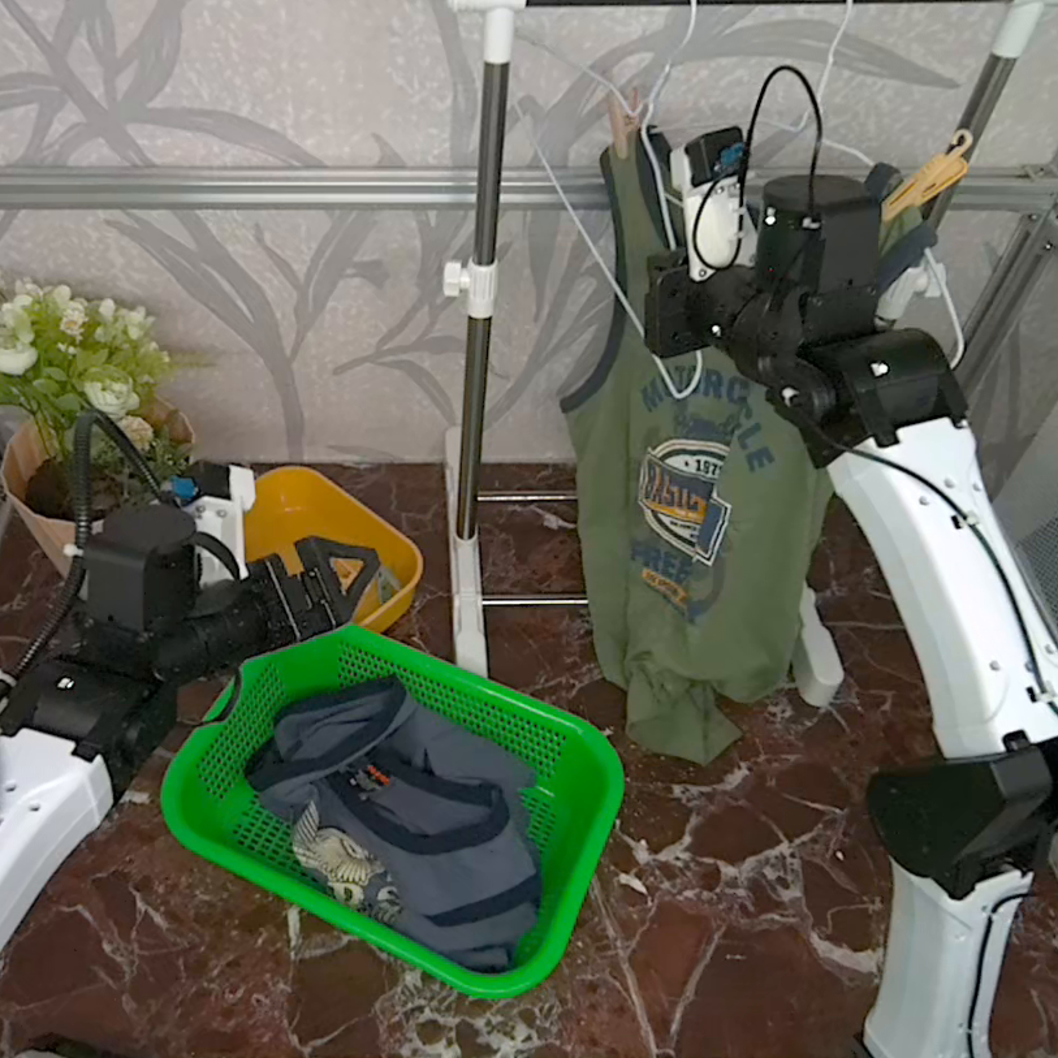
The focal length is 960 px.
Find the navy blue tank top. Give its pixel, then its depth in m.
(424, 823), 0.814 m
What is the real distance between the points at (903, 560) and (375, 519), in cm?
64.1
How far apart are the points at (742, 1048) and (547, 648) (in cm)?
42.1
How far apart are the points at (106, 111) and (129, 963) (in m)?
0.790
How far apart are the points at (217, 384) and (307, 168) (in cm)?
30.2
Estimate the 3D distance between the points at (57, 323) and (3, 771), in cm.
52.4
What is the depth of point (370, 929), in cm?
77.1
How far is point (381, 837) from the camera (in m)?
0.836
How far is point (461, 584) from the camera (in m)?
1.066
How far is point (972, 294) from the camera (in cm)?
108.1
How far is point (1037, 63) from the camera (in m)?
0.885
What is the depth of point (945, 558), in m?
0.512
